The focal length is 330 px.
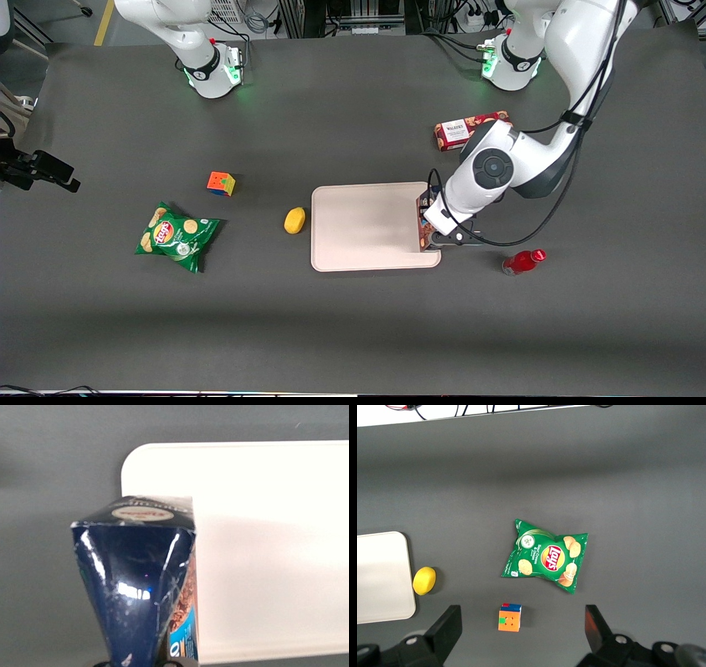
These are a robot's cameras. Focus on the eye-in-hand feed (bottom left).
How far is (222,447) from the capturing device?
0.976 ft

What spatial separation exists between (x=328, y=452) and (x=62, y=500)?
0.840 ft

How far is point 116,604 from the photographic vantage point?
10.4cm

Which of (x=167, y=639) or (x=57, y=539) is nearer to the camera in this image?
(x=167, y=639)

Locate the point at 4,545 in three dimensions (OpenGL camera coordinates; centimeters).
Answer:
(-16.1, -0.9, -30.3)

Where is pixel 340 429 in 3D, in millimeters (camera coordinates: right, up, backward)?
(158, 101, -311)

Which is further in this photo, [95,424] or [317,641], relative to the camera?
[317,641]

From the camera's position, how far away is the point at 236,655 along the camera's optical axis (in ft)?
1.162

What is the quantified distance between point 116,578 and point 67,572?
0.747 ft

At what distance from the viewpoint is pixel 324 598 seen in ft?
1.172

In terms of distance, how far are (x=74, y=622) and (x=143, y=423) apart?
0.670ft

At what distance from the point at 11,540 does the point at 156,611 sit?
9.74 inches

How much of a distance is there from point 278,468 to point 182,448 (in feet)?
0.305

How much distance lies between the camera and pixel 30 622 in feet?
1.053

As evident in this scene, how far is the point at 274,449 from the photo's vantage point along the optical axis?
11.99 inches

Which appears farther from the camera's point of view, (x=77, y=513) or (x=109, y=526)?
(x=77, y=513)

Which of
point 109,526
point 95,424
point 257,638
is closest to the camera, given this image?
point 109,526

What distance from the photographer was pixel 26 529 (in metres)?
0.301

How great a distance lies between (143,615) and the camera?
0.104 meters

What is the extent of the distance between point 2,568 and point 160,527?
0.852ft

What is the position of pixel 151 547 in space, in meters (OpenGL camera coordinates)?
(-0.008, -0.004, -0.105)

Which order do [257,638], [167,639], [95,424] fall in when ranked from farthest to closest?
[257,638] → [95,424] → [167,639]

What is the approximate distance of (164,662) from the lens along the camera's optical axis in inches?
4.76
